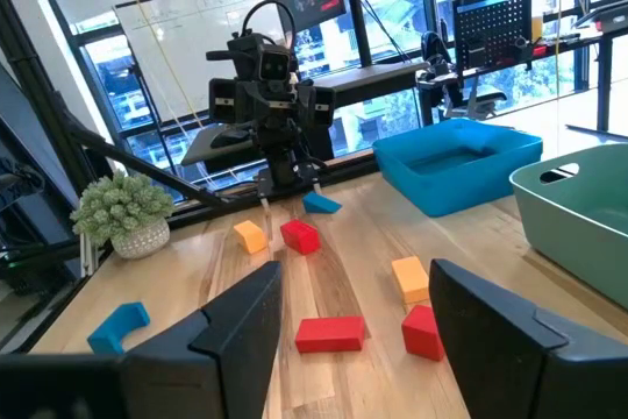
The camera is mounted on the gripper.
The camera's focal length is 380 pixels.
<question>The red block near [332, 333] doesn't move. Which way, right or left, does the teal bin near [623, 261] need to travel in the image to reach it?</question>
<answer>left</answer>
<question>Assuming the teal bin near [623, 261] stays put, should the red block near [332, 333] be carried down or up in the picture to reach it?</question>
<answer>up</answer>
